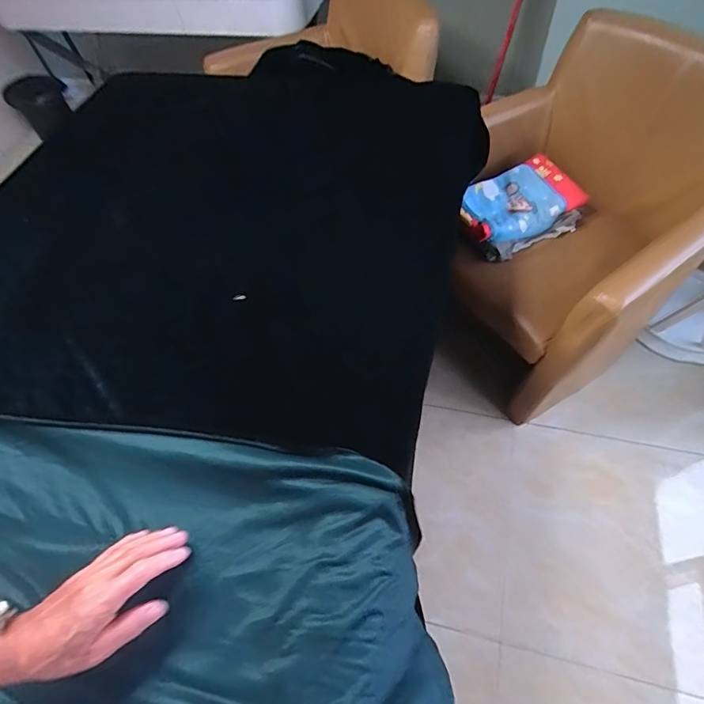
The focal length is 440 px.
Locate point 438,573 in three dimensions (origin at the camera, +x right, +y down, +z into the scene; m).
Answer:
(0.229, 0.585, 1.175)

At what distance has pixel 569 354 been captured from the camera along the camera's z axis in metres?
0.978

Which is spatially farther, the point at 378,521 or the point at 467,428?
the point at 467,428

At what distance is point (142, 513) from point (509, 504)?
1036mm

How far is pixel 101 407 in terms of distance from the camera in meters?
0.636

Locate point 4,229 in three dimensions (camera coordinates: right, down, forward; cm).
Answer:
(-70.1, -24.6, 89.5)

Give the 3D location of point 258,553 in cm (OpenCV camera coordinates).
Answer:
(-11.3, 24.2, 53.4)

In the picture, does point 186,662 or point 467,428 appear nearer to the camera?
point 186,662

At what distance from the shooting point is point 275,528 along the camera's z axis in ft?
1.791

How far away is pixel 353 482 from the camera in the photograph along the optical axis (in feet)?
1.798

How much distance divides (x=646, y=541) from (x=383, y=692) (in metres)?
1.038

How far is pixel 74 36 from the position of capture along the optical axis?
1.787 m

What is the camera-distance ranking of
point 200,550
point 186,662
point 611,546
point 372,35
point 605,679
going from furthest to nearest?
point 372,35
point 611,546
point 605,679
point 200,550
point 186,662

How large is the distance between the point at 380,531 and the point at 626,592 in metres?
0.990

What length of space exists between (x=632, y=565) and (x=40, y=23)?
275.5cm

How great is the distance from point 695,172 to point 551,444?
0.785 meters

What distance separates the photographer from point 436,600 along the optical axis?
1139 mm

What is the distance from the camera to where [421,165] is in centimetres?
113.6

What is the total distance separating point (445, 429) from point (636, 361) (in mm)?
664

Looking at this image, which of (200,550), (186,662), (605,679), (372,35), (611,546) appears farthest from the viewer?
(372,35)

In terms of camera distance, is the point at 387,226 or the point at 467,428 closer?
the point at 387,226

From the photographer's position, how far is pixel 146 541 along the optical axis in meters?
0.510

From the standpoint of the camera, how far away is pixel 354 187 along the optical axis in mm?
1182
